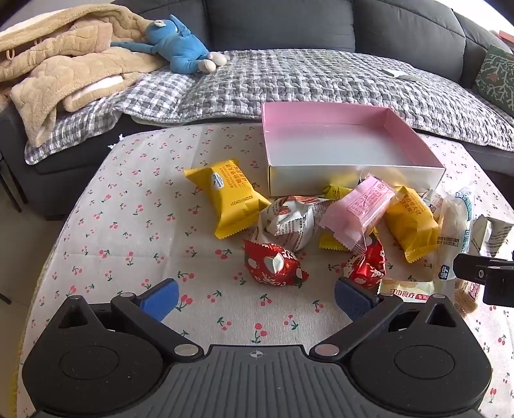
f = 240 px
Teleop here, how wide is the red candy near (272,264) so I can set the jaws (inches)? 1.4 in
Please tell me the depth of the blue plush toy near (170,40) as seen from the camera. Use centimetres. 56.4 cm
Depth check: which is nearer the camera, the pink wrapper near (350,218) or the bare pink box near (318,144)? the pink wrapper
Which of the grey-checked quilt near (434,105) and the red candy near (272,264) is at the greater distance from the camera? the grey-checked quilt
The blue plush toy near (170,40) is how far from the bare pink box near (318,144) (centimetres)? 62.3 cm
